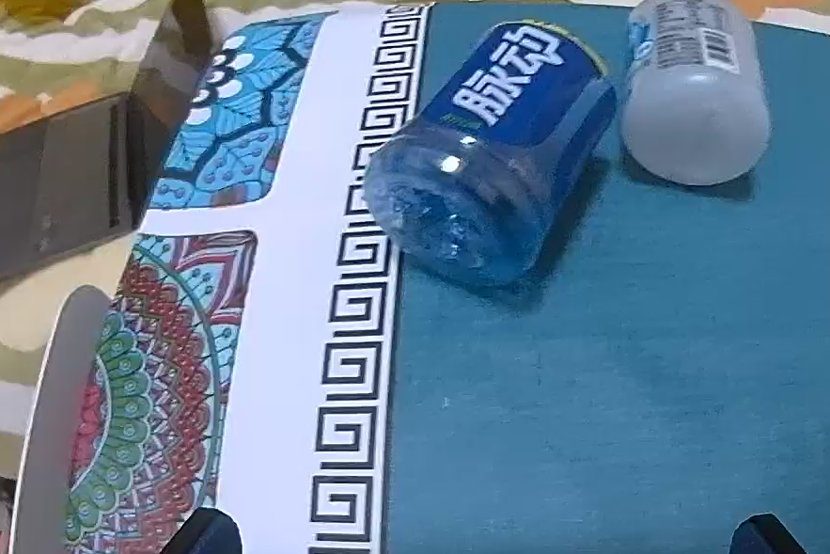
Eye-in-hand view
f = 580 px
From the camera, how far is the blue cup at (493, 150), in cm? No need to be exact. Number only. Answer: 17
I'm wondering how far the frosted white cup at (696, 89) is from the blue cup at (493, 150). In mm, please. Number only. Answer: 83
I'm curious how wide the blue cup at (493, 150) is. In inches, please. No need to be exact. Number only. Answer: 2
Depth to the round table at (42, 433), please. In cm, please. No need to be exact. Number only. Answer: 16
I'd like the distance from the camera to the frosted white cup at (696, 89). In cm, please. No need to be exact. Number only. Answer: 19
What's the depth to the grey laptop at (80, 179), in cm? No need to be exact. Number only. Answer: 51
